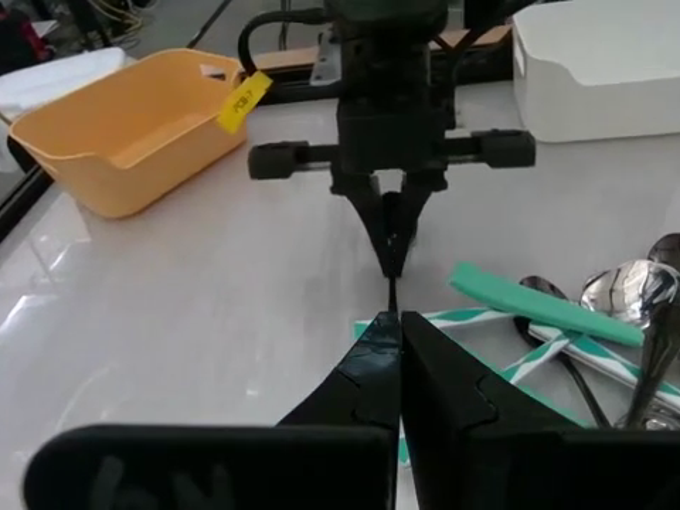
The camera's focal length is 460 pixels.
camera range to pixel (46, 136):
45.5 centimeters.
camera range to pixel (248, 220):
41.5 centimeters.
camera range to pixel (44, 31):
325.9 centimeters.
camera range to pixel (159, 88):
53.1 centimeters.
